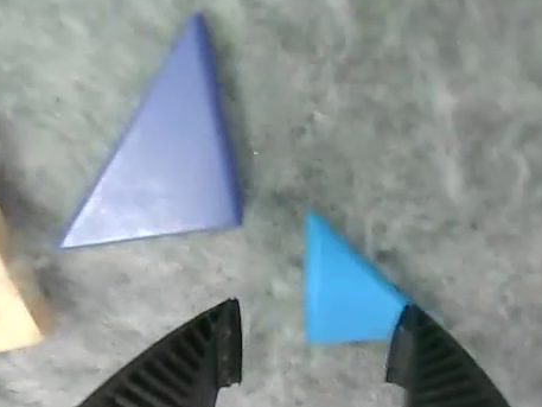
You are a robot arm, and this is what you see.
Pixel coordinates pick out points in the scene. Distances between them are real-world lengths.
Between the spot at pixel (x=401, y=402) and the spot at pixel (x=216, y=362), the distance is 70 millimeters.
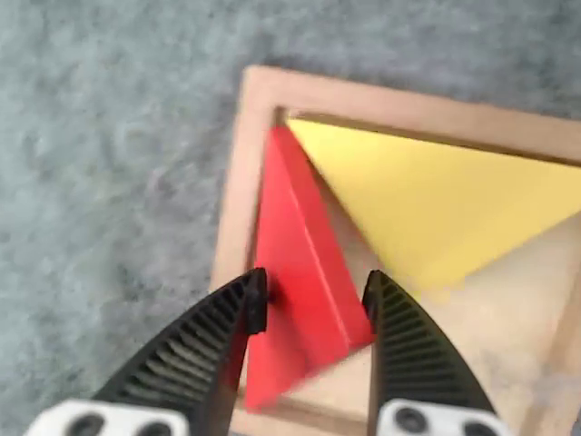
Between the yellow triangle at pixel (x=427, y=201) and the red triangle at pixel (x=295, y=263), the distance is 43 millimeters.
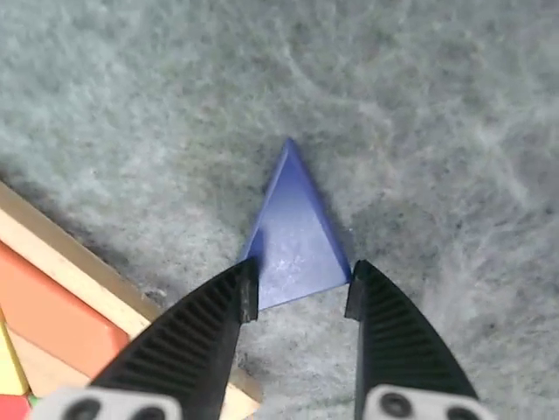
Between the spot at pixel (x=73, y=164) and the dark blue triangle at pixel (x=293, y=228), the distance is 67 millimeters.
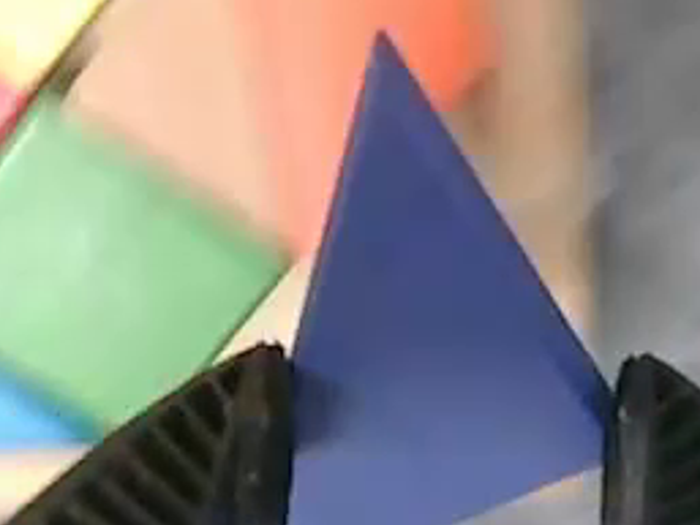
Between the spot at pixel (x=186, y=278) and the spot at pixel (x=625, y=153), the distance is 57 millimeters.
